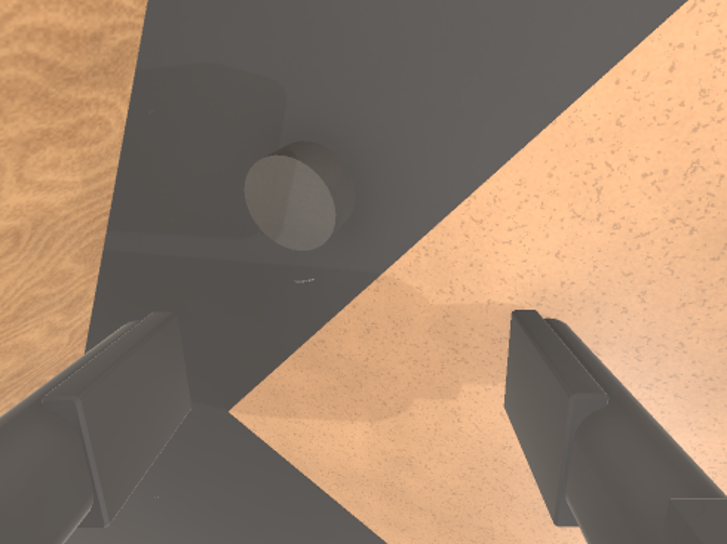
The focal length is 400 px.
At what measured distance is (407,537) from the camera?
0.17 m

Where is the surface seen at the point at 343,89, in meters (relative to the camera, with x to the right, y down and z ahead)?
(-0.004, -0.039, 0.083)

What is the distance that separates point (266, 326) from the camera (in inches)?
5.34

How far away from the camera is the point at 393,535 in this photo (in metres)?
0.18

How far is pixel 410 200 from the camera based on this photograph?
0.09 meters

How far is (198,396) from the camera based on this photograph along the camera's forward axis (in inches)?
7.02

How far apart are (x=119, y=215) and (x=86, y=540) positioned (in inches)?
16.19

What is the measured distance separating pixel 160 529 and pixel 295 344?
252 millimetres

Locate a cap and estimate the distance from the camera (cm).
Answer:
[300, 194], 8.7 cm

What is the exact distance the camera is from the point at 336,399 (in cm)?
14.2

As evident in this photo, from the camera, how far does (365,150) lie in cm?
8.8

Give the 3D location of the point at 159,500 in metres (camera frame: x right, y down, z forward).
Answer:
(-0.124, 0.138, 0.268)

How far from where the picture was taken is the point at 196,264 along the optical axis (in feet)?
0.43
